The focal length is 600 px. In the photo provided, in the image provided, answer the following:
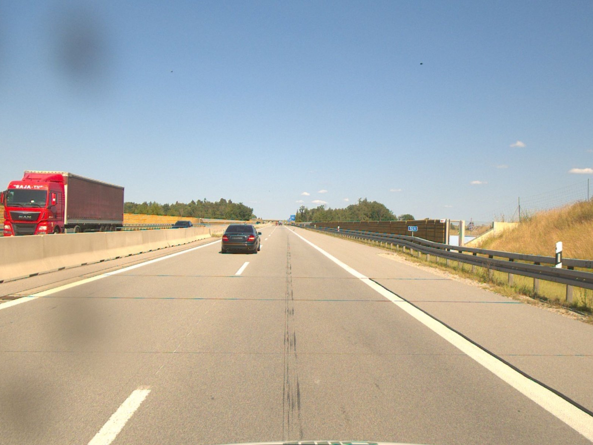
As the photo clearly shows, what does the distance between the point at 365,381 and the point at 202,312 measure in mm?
4689

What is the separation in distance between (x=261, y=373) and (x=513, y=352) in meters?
3.21

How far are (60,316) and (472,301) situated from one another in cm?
761

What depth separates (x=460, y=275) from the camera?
730 inches

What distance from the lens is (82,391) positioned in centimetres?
531

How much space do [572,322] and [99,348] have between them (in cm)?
703

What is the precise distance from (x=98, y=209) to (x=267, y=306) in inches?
1344

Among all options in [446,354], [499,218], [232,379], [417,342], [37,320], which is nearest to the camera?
[232,379]

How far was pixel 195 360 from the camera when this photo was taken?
6.57 meters

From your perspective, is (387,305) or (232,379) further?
(387,305)

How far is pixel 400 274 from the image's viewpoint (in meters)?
18.1

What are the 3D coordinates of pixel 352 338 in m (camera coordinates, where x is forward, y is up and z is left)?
(7.89, -1.46, -0.73)

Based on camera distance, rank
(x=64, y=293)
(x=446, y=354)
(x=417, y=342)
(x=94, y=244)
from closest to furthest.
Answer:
(x=446, y=354), (x=417, y=342), (x=64, y=293), (x=94, y=244)

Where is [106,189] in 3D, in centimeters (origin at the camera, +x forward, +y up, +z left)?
(4396, 230, 1395)

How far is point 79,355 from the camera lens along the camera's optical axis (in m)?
6.81

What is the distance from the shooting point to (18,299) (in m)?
11.4

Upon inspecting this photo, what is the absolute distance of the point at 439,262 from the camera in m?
24.5

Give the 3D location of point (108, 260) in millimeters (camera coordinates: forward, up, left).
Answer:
(21931, -1327, 6889)

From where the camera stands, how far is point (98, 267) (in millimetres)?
18875

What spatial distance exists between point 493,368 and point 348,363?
154 cm

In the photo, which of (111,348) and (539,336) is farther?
(539,336)

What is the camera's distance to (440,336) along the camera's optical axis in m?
8.10

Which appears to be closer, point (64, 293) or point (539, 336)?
point (539, 336)
